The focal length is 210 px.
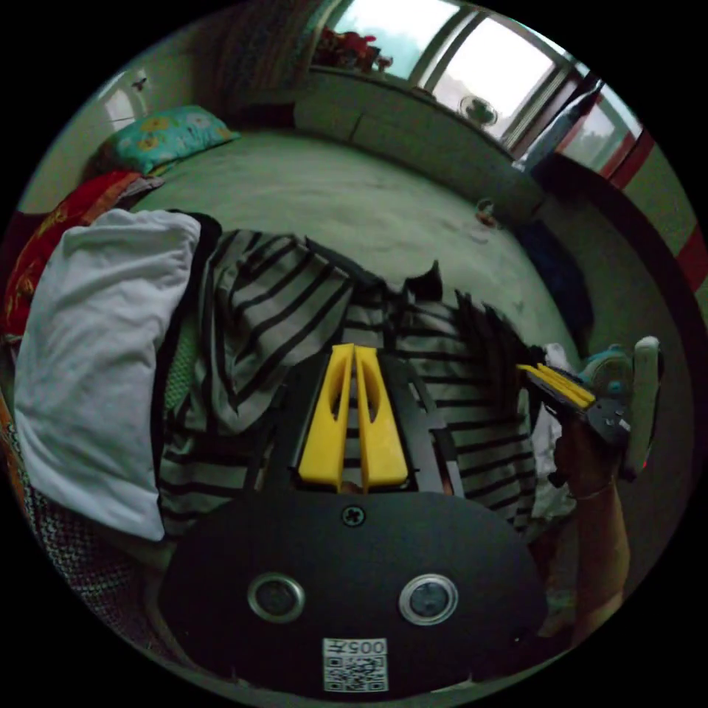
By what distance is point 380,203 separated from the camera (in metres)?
0.481

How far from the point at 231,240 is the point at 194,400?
0.681ft

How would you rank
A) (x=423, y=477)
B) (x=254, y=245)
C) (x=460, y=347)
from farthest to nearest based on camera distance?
(x=460, y=347) → (x=254, y=245) → (x=423, y=477)

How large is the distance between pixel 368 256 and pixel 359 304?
12.8 cm

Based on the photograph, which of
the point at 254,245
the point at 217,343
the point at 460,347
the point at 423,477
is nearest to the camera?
the point at 423,477

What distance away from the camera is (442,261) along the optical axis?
0.442m

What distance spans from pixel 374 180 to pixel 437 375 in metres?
0.709

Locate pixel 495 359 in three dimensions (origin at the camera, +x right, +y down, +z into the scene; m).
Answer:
(0.229, -0.001, 0.306)

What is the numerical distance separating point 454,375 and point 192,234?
400 millimetres

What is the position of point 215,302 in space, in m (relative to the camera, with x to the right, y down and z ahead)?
(-0.160, -0.064, 0.194)

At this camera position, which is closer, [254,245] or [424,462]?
[424,462]

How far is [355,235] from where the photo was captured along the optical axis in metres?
0.363

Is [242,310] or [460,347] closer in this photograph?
[242,310]

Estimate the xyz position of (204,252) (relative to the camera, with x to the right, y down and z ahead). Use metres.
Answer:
(-0.190, -0.132, 0.192)

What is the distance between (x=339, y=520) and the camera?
45mm

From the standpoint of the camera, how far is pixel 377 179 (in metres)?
0.580

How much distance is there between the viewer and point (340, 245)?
33.5 cm

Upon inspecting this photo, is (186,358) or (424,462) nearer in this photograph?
(424,462)

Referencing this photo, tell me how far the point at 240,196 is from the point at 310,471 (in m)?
0.524

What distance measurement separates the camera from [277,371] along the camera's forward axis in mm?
194

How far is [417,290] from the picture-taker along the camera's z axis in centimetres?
31.4

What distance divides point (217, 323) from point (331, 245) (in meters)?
0.234

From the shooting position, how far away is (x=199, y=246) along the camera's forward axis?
0.182 m
